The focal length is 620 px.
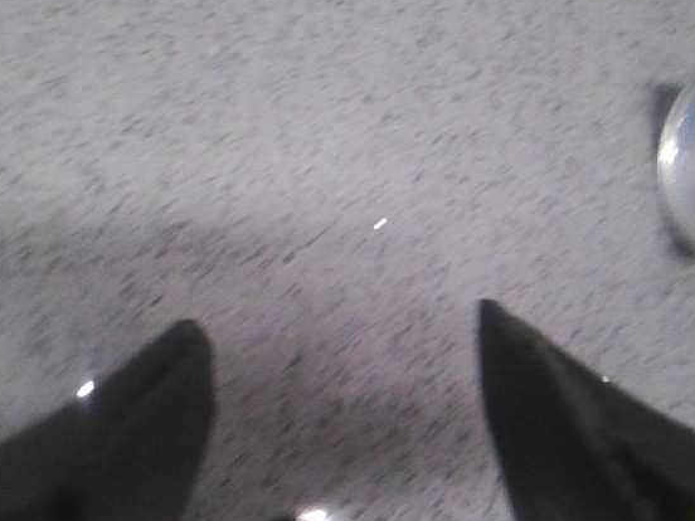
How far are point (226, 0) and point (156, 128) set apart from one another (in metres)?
0.060

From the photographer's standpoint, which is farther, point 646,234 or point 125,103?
point 646,234

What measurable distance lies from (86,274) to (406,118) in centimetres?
12.7

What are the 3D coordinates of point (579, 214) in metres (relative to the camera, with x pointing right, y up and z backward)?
(0.092, 0.018, -0.246)

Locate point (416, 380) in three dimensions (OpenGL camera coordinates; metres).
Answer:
(0.023, -0.041, -0.214)

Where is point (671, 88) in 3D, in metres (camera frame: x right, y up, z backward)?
(0.144, 0.077, -0.273)

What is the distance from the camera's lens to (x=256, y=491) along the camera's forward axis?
193 mm

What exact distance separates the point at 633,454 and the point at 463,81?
199 millimetres

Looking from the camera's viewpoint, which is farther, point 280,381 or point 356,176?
point 356,176

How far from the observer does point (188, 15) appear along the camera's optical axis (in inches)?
8.78

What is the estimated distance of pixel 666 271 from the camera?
0.250 metres

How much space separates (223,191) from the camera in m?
0.211

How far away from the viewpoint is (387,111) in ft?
0.772

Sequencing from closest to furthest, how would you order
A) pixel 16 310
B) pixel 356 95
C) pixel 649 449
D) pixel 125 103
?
pixel 649 449, pixel 16 310, pixel 125 103, pixel 356 95

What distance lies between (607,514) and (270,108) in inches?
7.08

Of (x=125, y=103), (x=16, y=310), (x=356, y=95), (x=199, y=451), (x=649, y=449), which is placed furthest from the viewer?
(x=356, y=95)

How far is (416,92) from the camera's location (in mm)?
241

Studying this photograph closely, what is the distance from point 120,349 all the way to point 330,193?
0.284 ft

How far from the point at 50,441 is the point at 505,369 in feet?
0.226

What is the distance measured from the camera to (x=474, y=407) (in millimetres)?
217

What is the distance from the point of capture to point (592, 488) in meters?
0.079

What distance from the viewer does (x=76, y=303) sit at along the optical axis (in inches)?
7.55

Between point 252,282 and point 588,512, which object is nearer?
point 588,512
